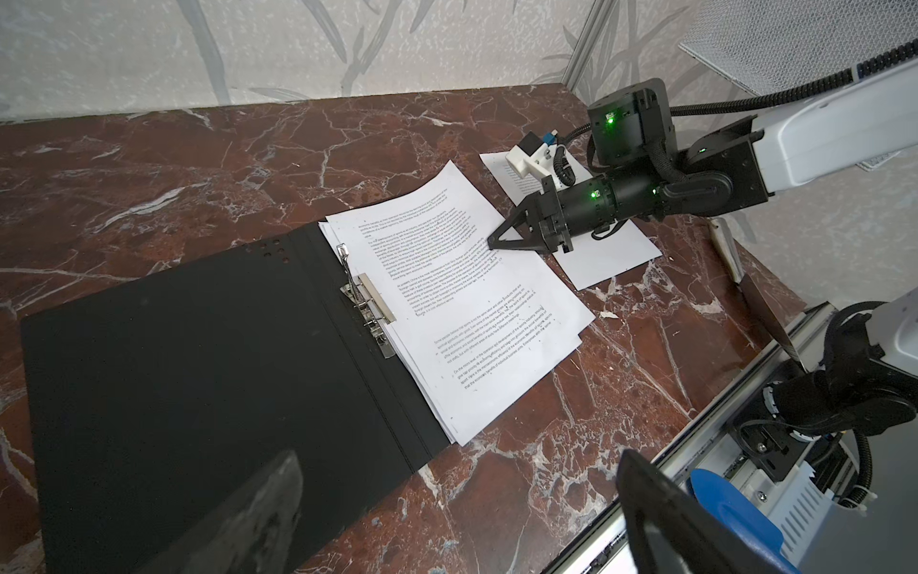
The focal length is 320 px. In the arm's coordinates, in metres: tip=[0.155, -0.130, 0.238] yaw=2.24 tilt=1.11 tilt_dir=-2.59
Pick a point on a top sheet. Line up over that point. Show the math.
Top sheet: pixel (448, 278)
Going straight down, the gripper lands at: (392, 515)
Error right in the picture: about 0.046 m
Error up in the picture: about 0.242 m
Picture right, in the arm's axes = (cos(yaw), sin(yaw)) = (cos(2.24), sin(2.24)) = (-0.620, 0.784)
Picture up, in the arm's axes = (-sin(yaw), cos(yaw)) = (-0.784, -0.620)
Move = error right * picture right + error up * picture up = 0.046 * (-0.620, 0.784) + 0.242 * (-0.784, -0.620) = (-0.218, -0.114) m
Goal = tip + move = (0.155, -0.130) + (-0.218, -0.114) = (-0.063, -0.244) m
Length of the move = sqrt((-0.218)^2 + (-0.114)^2) = 0.246 m
Lined up to begin with (within 0.02 m)? 0.246 >= 0.02, so no
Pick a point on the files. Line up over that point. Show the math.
Files: pixel (555, 347)
Going straight down, the gripper lands at: (392, 515)
Error right in the picture: about 0.185 m
Error up in the picture: about 0.163 m
Picture right, in the arm's axes = (cos(yaw), sin(yaw)) = (cos(2.24), sin(2.24)) = (-0.620, 0.784)
Picture up, in the arm's axes = (-sin(yaw), cos(yaw)) = (-0.784, -0.620)
Move = error right * picture right + error up * picture up = 0.185 * (-0.620, 0.784) + 0.163 * (-0.784, -0.620) = (-0.242, 0.044) m
Goal = tip + move = (0.155, -0.130) + (-0.242, 0.044) = (-0.087, -0.086) m
Length of the move = sqrt((-0.242)^2 + 0.044^2) = 0.246 m
Lined up to begin with (within 0.02 m)? 0.246 >= 0.02, so no
